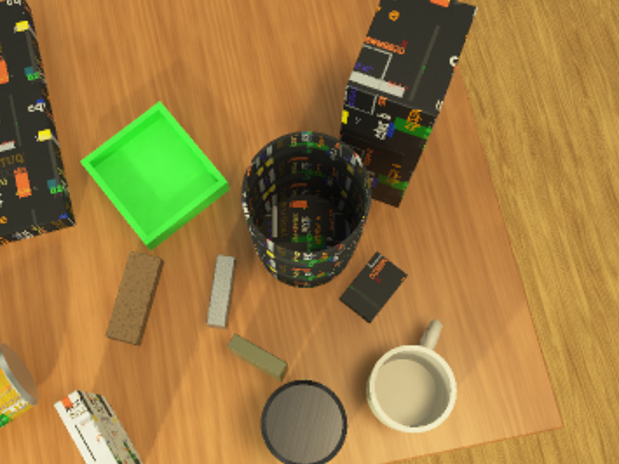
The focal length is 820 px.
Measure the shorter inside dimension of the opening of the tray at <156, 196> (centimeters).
around 8.4 cm
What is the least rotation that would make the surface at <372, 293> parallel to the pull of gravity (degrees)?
around 90°
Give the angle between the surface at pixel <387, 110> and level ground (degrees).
around 90°
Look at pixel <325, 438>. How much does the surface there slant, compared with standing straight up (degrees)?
around 90°
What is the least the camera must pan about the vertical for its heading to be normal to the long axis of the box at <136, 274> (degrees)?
around 77°
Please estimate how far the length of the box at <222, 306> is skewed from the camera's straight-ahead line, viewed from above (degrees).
around 4°
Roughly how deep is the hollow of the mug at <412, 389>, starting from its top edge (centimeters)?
around 6.1 cm
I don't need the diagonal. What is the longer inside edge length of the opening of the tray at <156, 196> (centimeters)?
around 9.5 cm
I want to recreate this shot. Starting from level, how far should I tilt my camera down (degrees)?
around 76°
